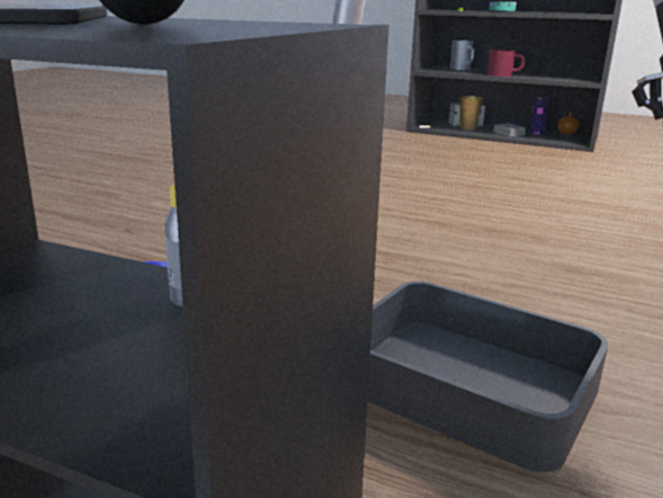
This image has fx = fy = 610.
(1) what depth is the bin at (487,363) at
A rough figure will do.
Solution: 33 inches
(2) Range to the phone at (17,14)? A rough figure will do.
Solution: 13 inches
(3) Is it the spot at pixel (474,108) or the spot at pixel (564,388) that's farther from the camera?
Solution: The spot at pixel (474,108)
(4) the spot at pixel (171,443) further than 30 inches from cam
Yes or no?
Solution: No
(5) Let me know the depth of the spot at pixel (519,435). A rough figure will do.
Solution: 26 inches
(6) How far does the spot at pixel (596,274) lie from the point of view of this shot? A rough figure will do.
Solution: 45 inches
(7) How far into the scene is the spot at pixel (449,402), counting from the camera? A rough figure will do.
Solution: 27 inches
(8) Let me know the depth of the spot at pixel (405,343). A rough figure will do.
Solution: 35 inches
